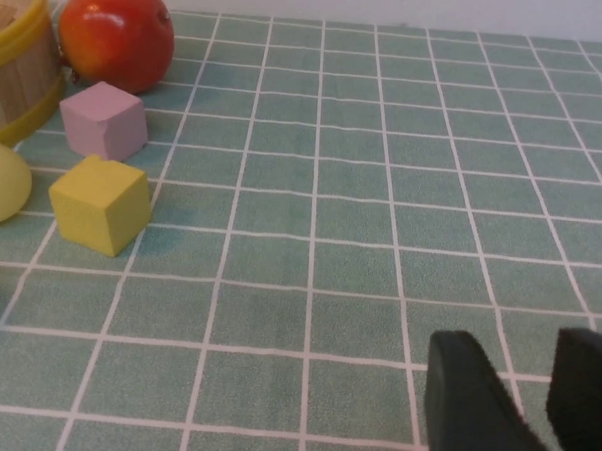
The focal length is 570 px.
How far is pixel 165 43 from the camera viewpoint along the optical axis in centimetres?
39.2

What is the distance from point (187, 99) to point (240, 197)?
0.118 m

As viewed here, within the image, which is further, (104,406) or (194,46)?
(194,46)

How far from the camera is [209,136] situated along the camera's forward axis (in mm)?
386

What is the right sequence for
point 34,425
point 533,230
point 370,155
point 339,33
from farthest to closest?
point 339,33 → point 370,155 → point 533,230 → point 34,425

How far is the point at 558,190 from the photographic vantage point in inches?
14.58

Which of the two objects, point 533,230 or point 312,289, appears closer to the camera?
point 312,289

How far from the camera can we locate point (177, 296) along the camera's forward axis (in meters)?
0.281

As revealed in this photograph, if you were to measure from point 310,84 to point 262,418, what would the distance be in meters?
0.287

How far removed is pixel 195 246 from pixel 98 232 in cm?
5.1

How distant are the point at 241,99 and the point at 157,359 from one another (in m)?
0.231

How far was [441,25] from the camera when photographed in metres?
0.539

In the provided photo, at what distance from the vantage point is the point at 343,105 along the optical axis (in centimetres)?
42.8

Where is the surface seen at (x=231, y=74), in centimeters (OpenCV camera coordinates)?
(-5.5, -11.9, 45.0)

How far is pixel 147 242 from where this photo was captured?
1.009ft

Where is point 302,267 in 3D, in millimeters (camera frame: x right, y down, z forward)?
(1, 22, 303)

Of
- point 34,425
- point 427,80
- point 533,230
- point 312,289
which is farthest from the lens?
point 427,80

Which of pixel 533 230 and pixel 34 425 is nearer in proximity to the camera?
pixel 34 425

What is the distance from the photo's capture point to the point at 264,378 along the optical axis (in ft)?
0.824

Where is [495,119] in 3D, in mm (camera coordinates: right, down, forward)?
(144, -78, 429)

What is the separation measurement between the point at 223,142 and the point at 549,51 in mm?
322

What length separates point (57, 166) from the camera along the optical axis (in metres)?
0.349

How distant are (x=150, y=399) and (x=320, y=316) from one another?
89 millimetres
